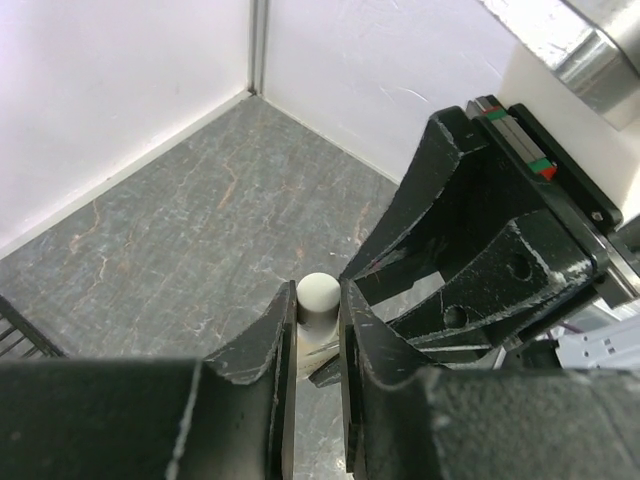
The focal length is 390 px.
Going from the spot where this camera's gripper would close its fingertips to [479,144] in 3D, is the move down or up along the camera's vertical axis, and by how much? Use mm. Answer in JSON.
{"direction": "up", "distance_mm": 49}

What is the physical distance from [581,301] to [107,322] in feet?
1.962

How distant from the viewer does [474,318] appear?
128 mm

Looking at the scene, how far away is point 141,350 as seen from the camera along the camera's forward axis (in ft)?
1.805

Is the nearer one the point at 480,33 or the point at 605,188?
the point at 605,188

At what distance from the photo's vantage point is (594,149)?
4.16 inches

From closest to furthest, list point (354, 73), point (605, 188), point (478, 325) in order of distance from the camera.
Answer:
point (605, 188), point (478, 325), point (354, 73)

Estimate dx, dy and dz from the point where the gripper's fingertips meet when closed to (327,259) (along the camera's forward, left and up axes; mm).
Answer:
(541, -5, -13)

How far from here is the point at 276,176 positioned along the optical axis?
77.3 cm

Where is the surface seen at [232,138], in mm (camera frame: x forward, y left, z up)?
(805, 192, 212)

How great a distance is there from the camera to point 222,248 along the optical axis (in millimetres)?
664

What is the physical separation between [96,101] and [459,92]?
0.596 metres

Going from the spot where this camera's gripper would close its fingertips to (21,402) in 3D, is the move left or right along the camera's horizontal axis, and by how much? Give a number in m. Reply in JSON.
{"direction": "left", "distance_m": 0.024}

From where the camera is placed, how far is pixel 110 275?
600 millimetres

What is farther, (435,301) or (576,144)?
(435,301)

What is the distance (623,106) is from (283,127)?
816 millimetres

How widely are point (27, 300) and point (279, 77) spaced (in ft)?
2.113

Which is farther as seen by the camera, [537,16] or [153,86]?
[153,86]

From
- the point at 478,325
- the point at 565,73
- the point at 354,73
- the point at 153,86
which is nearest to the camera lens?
the point at 565,73

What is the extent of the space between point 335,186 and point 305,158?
0.299ft

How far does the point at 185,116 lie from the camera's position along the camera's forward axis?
79.3 cm

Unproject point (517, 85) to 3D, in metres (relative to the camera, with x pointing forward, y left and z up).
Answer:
(0.126, -0.062, 0.051)

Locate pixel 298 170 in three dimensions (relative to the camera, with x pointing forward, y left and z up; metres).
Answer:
(0.792, 0.055, 0.143)

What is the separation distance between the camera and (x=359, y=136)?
33.73 inches

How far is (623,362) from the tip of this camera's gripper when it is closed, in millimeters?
444

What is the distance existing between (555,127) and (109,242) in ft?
2.179

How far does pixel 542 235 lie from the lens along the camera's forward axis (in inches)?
4.14
